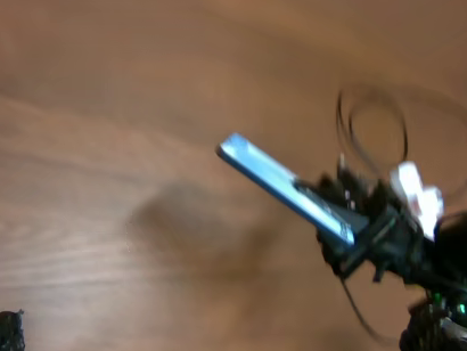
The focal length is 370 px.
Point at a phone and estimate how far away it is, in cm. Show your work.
Location: (239, 152)
Edges: (225, 141), (353, 236)
Apparent size = sqrt((353 - 225)**2 + (236 - 141)**2) = 159 px
Physical size ~ 16.0 cm
Depth = focal length * physical size / apparent size = 370 * 16.0 / 159 = 37.2 cm
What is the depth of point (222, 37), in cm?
66.9
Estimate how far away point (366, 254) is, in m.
0.376
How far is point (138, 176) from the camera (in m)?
0.526
